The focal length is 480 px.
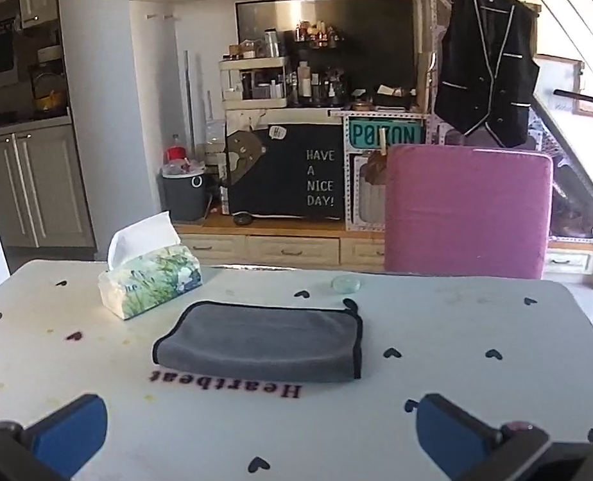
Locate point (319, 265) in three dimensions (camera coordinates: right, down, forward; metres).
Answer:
(0.119, 0.128, 2.430)

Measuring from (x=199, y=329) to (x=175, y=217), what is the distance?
75.60 inches

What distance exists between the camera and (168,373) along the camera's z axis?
0.64m

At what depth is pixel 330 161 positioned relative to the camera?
2285 millimetres

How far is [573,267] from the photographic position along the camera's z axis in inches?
87.92

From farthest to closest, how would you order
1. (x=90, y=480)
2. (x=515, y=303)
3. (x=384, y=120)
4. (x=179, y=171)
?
(x=179, y=171), (x=384, y=120), (x=515, y=303), (x=90, y=480)

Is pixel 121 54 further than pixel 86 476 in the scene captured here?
Yes

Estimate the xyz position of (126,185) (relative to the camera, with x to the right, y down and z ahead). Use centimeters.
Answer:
(-90.5, -30.8, 243.3)

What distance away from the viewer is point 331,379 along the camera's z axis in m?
0.62

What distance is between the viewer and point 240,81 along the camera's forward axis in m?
2.29

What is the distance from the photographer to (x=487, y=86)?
1.88m

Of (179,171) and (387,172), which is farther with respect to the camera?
(179,171)

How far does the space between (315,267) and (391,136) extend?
766 millimetres

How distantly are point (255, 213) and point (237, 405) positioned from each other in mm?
1932

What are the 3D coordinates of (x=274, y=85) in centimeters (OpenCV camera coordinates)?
(-10.1, -76.0, 225.2)

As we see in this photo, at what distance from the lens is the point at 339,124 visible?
7.227 feet

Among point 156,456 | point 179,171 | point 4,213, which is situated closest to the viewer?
point 156,456

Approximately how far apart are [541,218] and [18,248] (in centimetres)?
306.4

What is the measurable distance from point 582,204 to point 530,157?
20.08 inches

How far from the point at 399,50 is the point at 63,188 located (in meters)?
2.03

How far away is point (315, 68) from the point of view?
2267mm

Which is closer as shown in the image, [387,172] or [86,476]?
[86,476]

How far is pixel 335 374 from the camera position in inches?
24.20
